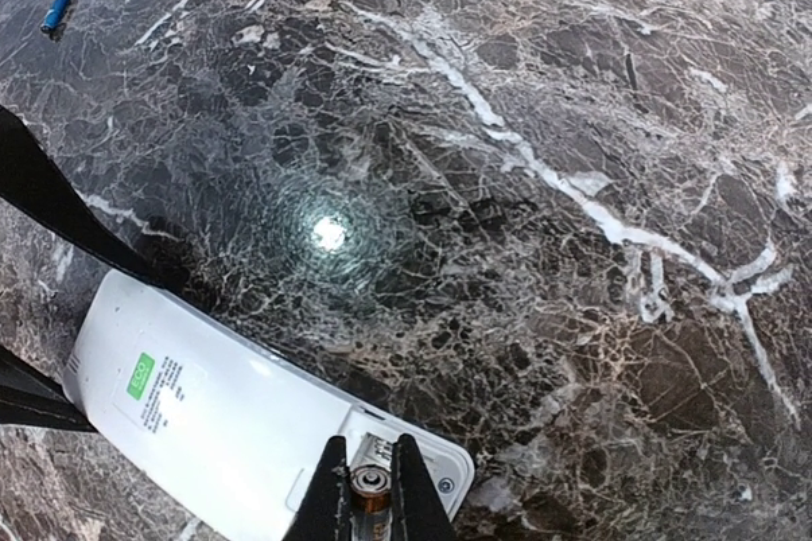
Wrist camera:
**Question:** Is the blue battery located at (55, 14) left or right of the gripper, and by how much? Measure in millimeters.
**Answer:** From here, 232 millimeters left.

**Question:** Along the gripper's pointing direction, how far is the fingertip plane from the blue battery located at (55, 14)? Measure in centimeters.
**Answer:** I'd say 24.0 centimeters.

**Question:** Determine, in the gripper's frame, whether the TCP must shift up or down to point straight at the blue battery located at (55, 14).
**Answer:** For pointing at the blue battery located at (55, 14), the required vertical shift in the end effector's frame is up.

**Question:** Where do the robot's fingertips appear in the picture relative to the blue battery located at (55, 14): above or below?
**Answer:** The robot's fingertips appear below the blue battery located at (55, 14) in the picture.

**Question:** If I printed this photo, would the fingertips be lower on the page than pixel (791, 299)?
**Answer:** Yes.

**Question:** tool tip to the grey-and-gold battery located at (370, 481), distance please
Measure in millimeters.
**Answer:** Around 16 millimeters to the grey-and-gold battery located at (370, 481).

